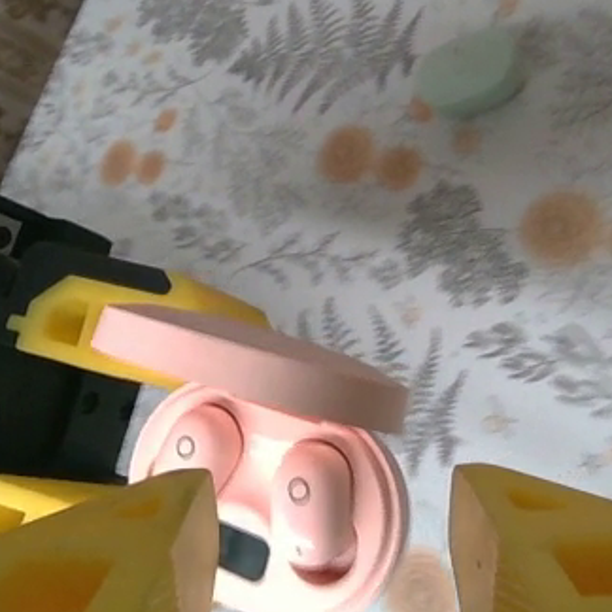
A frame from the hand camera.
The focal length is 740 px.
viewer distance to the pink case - 11 cm
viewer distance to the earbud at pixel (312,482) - 13 cm
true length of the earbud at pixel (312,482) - 2 cm
